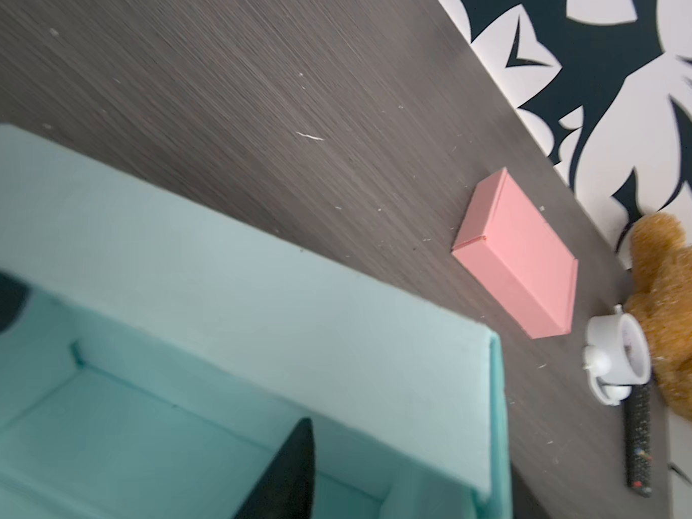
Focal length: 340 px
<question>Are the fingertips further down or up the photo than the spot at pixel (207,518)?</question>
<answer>Up</answer>
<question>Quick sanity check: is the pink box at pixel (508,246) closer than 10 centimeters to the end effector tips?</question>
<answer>No</answer>
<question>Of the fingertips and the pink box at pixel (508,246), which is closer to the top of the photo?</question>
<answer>The pink box at pixel (508,246)</answer>
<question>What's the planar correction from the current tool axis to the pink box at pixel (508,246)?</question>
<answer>Right: 10.8 centimeters, down: 6.4 centimeters</answer>
